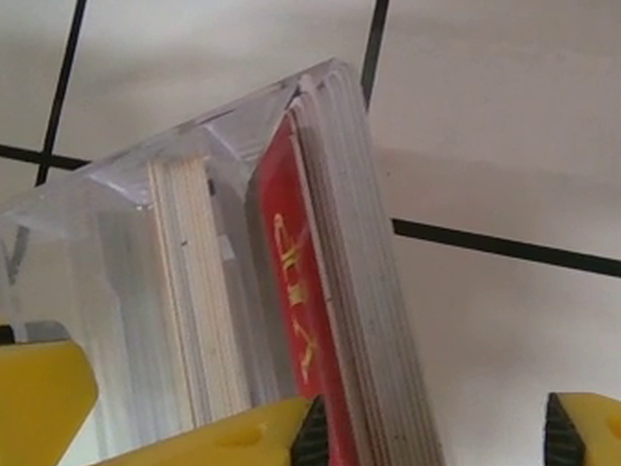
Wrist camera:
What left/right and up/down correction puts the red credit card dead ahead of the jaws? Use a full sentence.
Relative to where the gripper currently aims, the red credit card lies 2.5 cm to the left and 1.3 cm up.
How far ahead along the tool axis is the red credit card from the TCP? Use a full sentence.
Counting only the direction the gripper points, the red credit card is ahead of the jaw tips by 4.1 cm.
